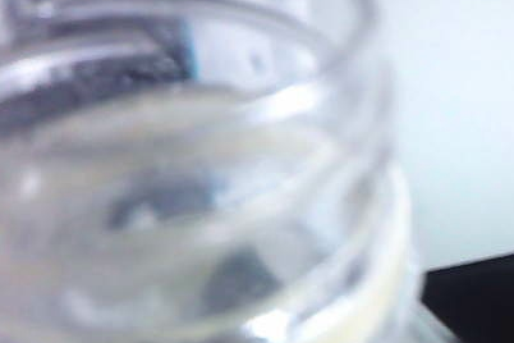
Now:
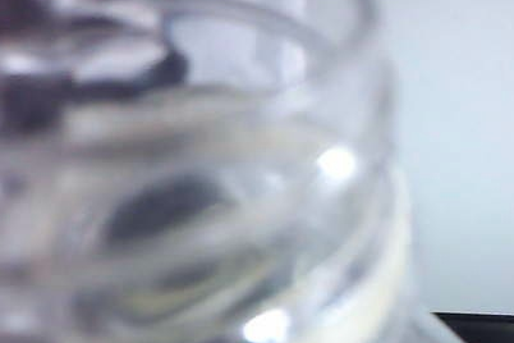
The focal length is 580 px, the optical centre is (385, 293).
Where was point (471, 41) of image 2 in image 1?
out of view
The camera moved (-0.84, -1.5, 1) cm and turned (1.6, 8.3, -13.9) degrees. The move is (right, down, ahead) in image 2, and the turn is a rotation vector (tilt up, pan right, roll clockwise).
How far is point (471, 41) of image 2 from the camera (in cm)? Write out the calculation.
In image 1: out of view, so can't triangulate
Depth ≈ 36.3 cm
